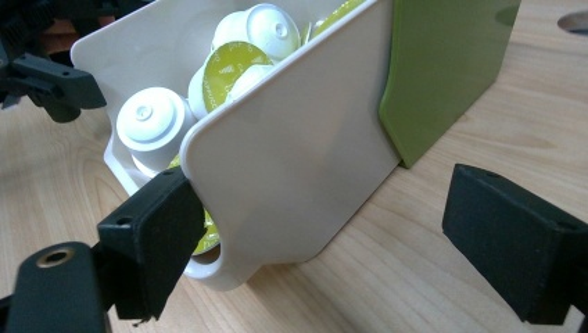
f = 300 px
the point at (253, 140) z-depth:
89mm
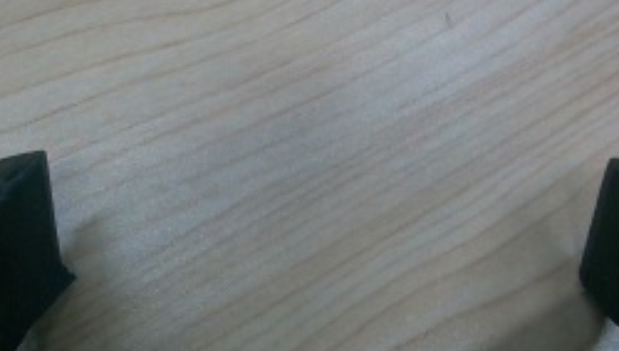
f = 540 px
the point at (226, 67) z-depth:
112mm
